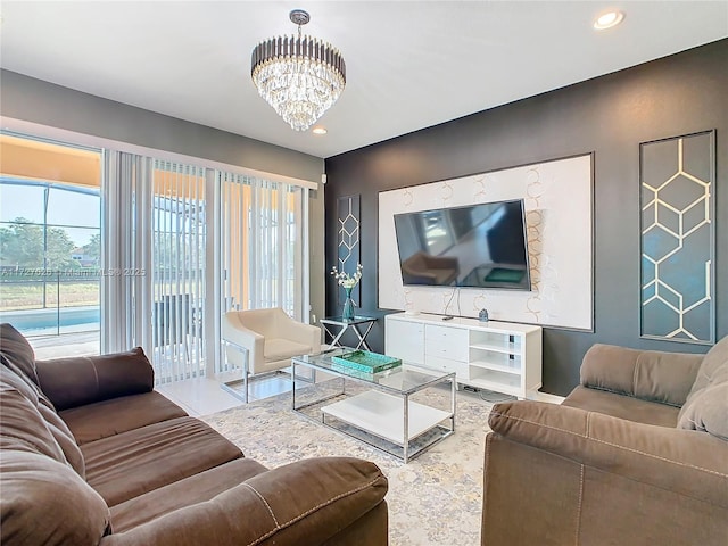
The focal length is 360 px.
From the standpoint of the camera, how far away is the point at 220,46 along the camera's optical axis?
2555 mm

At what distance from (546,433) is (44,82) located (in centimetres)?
436

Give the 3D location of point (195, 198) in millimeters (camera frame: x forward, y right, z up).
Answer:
(4016, -1870, 825)

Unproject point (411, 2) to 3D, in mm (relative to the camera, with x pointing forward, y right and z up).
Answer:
(2152, 280, 1603)

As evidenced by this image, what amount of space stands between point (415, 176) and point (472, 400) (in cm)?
254

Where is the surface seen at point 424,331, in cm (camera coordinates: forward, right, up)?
(373, 63, -60)

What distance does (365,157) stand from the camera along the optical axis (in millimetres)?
4848

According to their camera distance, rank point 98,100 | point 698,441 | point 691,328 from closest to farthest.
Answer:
point 698,441 < point 691,328 < point 98,100

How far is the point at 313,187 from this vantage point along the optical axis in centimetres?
512

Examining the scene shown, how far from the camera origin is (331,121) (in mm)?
3912

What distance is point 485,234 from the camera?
3523mm

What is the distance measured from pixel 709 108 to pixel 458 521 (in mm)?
3205

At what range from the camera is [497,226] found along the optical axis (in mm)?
3414

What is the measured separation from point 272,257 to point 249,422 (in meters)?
2.32

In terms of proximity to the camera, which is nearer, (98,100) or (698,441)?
(698,441)

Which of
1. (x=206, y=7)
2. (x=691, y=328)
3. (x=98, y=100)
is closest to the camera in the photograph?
(x=206, y=7)

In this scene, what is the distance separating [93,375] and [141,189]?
225 cm

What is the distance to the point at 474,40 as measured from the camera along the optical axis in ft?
8.24

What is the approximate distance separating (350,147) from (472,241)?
2.21 m

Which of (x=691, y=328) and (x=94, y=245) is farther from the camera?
(x=94, y=245)

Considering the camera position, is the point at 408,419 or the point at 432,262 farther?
the point at 432,262

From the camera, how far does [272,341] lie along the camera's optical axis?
12.8 feet

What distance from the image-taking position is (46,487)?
64 cm
